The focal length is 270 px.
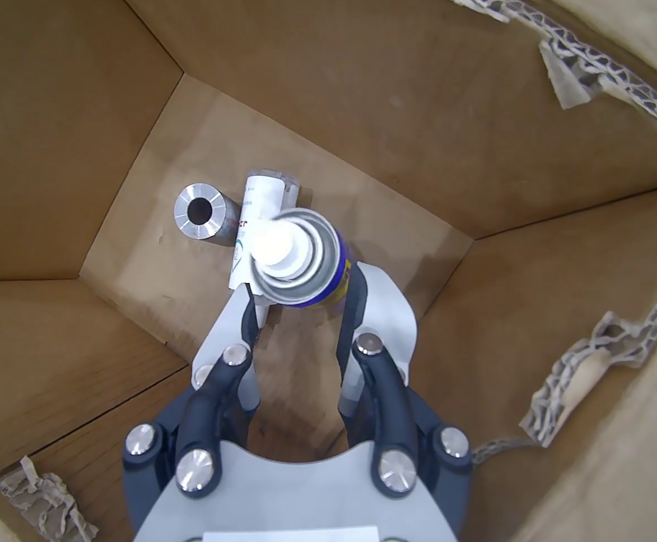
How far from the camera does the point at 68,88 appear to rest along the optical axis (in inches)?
6.04

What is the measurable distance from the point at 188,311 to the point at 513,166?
24.2cm

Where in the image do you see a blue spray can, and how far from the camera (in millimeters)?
(294, 263), 105 millimeters

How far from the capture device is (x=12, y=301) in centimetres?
16.5

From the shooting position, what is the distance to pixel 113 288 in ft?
0.752

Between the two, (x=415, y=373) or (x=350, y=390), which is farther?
(x=415, y=373)

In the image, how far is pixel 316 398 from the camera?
0.721ft

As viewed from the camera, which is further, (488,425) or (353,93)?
(353,93)

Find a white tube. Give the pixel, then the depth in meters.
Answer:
[257, 202], 0.182 meters

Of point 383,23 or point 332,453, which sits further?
point 332,453

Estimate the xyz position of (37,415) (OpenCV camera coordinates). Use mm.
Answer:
(-147, 74, 118)

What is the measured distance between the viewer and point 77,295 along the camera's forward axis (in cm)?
21.3

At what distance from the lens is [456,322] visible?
0.170m

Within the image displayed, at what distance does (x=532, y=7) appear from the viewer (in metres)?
0.062

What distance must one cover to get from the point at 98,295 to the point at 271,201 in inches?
7.54

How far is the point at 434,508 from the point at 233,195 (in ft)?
0.751

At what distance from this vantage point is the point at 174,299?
0.226m

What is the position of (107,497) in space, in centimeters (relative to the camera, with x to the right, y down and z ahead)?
(-10.2, 10.5, 11.0)

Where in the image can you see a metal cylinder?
[204,217]

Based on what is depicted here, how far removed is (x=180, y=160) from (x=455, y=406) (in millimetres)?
268
